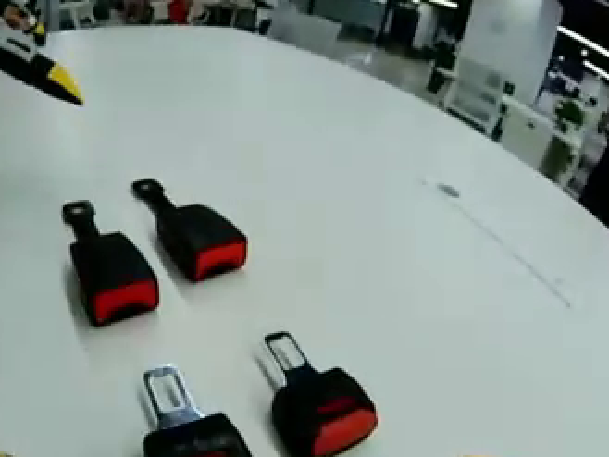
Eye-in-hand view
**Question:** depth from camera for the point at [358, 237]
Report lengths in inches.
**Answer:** 16.1 in.

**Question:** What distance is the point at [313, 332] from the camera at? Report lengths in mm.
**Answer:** 286 mm.

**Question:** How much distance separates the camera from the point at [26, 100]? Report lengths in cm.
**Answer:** 57.4 cm.

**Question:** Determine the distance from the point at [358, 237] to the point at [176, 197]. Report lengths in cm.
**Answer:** 19.3 cm.

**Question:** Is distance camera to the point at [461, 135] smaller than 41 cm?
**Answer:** No.

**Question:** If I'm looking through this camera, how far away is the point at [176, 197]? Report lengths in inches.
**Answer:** 15.4 in.

